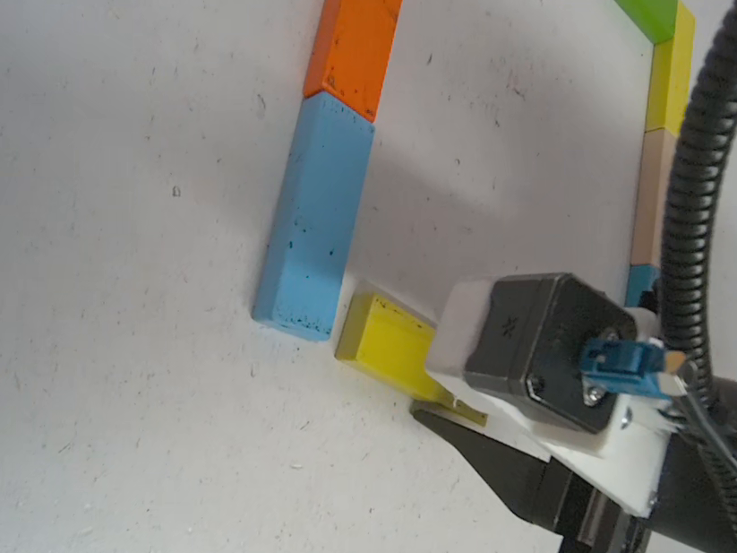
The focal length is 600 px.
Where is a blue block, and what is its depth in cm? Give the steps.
Location: (330, 143)
Edges: (289, 333), (342, 104)
Size in pixels = sqrt((342 - 289)**2 + (333 - 104)**2) = 235 px
Real size ~ 8.8 cm
Depth = focal length * real size / size in pixels = 600 * 8.8 / 235 = 22.5 cm
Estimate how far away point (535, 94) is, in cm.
34.5
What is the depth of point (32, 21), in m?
0.183
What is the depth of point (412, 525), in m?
0.288
